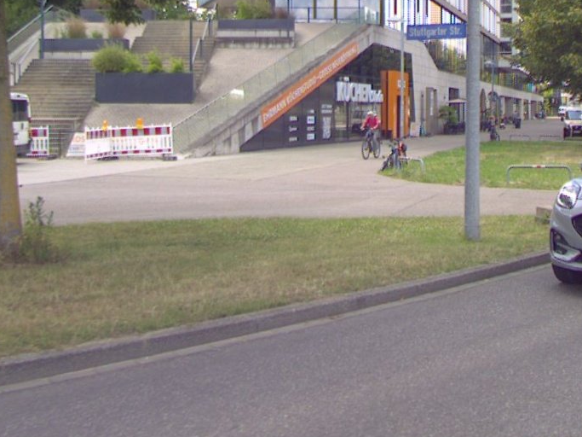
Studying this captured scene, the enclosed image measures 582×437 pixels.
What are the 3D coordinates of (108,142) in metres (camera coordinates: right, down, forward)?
(-6.16, -2.47, 28.65)

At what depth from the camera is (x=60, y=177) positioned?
818 inches

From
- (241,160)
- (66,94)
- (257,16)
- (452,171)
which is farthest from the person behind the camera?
(257,16)

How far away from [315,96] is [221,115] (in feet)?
25.7

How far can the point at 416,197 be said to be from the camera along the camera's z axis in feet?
55.2

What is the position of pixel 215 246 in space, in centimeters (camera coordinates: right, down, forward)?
(-98, 34, 1104)

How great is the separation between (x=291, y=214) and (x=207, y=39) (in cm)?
2948

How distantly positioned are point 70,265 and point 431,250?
4059 mm

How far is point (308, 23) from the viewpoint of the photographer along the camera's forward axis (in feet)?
151

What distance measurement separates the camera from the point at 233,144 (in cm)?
3212

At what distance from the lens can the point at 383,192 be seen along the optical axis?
17.8 m

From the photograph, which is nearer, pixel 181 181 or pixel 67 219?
pixel 67 219

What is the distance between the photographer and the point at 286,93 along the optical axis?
36.3 m

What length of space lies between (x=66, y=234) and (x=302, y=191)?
6.76 meters

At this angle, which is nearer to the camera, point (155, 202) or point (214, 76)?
point (155, 202)

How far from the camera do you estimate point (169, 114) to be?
32.9 meters

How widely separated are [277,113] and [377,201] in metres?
19.9

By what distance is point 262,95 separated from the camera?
34.8 m

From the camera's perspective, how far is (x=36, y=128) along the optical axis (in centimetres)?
2872

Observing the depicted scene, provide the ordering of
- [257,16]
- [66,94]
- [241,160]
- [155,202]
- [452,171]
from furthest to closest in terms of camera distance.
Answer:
[257,16] > [66,94] > [241,160] > [452,171] > [155,202]

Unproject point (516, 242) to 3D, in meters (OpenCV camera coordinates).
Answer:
(2.73, 0.28, 10.28)

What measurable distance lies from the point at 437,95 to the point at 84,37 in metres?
33.2

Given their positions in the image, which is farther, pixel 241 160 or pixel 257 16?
pixel 257 16
